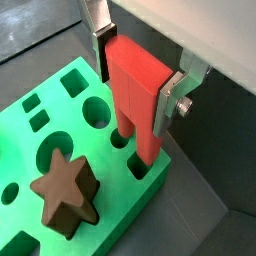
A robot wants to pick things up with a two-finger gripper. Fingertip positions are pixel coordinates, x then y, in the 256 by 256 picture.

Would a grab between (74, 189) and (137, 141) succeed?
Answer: No

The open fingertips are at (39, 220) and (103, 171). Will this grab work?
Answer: Yes

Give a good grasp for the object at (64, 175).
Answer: [[43, 241], [96, 159]]

